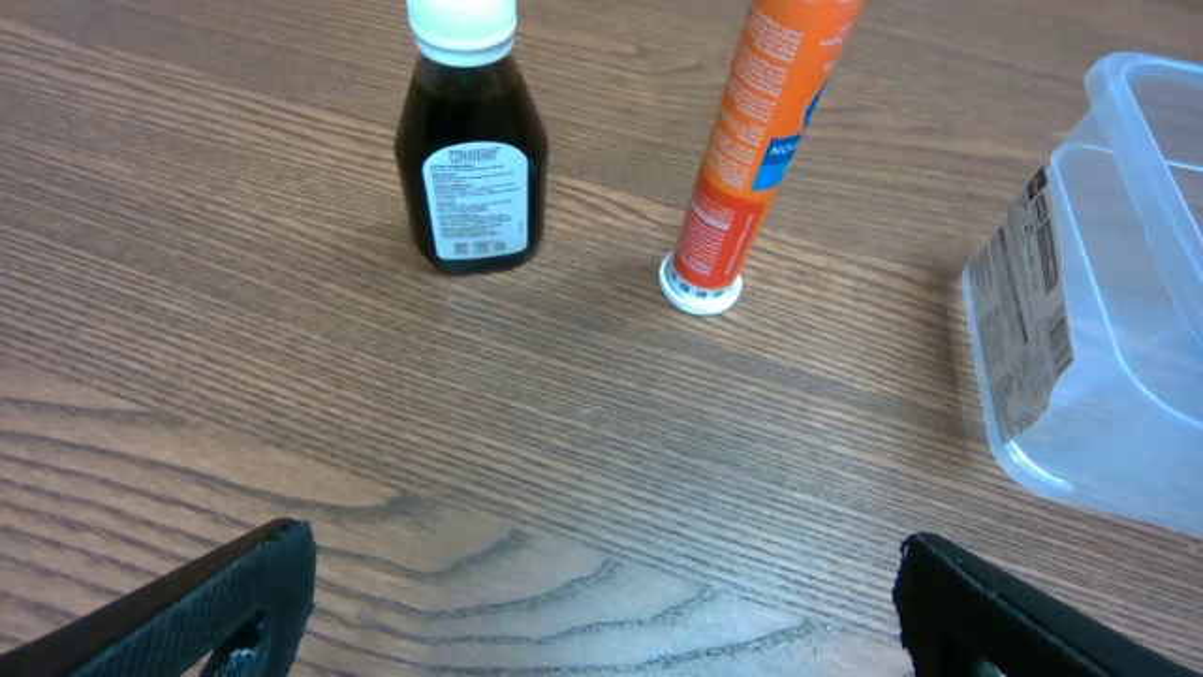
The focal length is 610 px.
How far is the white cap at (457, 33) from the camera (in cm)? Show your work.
True span ≈ 2.8 cm
Opposite edges: (414, 33), (514, 33)
Span in the image = 514 − 414 = 100 px
Distance = focal length × true span / span in the image = 610 × 2.8 / 100 = 17.1 cm
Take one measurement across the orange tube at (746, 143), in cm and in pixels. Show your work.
True span ≈ 2.6 cm
Opposite edges: (712, 129), (790, 162)
Span in the image = √((790 − 712)² + (162 − 129)²) = 85 px
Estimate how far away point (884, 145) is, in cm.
32.5
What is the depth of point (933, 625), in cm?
8.5
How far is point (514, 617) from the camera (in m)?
0.179
